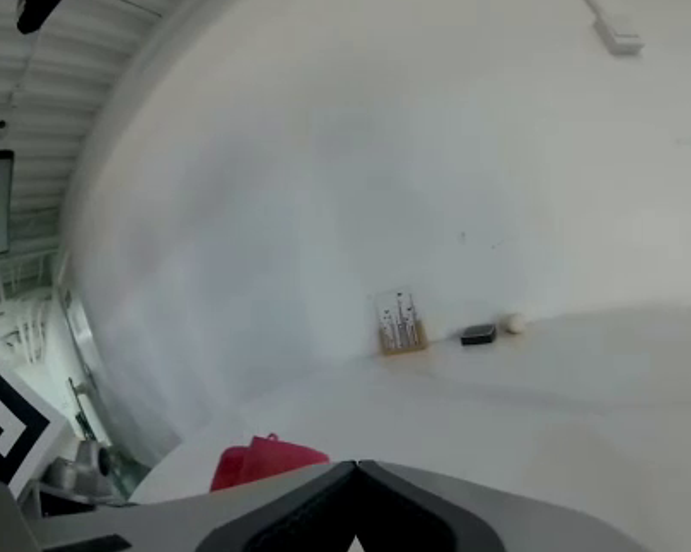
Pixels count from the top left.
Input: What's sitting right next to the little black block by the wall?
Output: A small round cream-colored object is next to it.
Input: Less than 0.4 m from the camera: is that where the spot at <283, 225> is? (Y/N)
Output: N.
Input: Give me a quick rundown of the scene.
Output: Wrist view over a white surface that meets a plain white wall, with the gripper at the bottom edge. A red cloth-like item lies near the gripper, and a few small objects sit along the wall. The left edge shows a corrugated ceiling and some background clutter, plus part of a black and white marker.
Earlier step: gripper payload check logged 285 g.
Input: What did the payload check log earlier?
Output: 285 g
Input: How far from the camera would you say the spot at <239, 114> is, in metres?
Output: 0.721 m.
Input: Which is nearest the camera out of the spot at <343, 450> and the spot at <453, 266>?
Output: The spot at <343, 450>.
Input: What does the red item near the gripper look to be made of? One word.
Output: Fabric
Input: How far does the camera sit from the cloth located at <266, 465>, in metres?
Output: 0.131 m.
